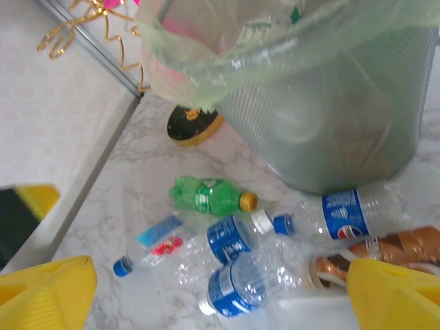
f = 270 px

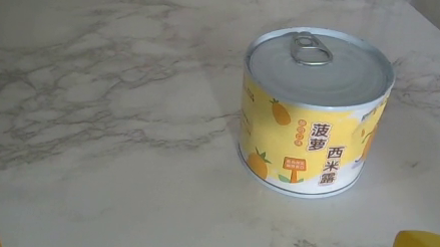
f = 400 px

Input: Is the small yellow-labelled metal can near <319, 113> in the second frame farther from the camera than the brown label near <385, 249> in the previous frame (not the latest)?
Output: No.
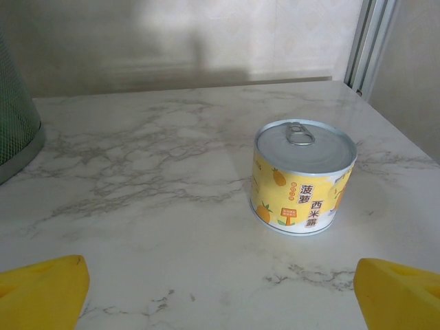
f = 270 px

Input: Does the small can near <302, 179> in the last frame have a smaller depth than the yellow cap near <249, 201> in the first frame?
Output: Yes.
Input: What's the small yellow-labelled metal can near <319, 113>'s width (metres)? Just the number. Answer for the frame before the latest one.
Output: 0.069
